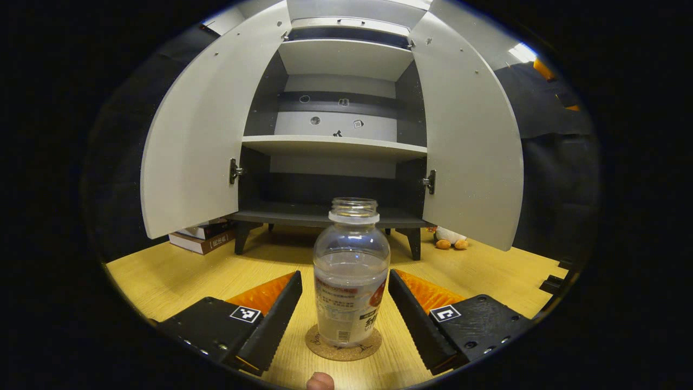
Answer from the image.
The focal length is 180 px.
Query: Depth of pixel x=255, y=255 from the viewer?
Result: 38.7 cm.
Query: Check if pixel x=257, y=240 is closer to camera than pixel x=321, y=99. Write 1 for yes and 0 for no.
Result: 1
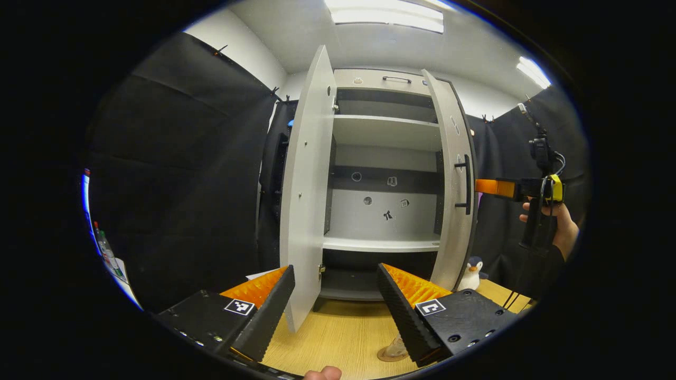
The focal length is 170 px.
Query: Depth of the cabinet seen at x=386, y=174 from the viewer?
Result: 71.5 cm.
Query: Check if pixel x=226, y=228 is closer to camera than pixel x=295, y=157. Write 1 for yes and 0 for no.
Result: 0
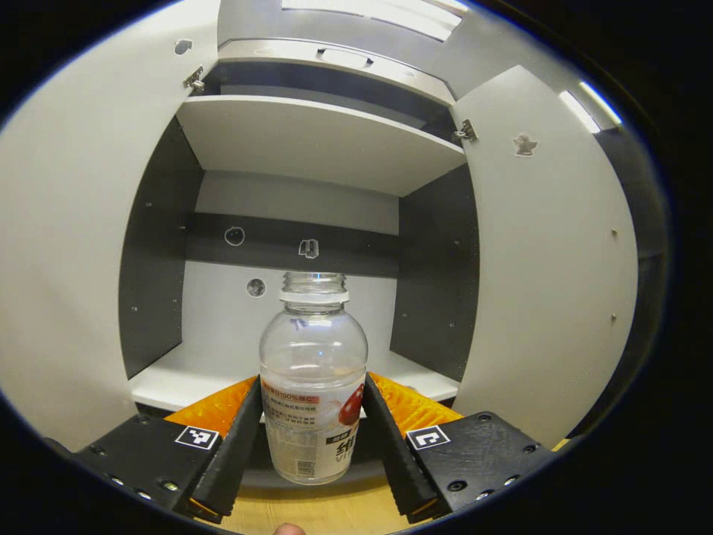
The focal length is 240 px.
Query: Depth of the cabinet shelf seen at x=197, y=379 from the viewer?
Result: 24.7 cm.
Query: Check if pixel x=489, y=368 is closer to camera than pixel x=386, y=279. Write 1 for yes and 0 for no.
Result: 1
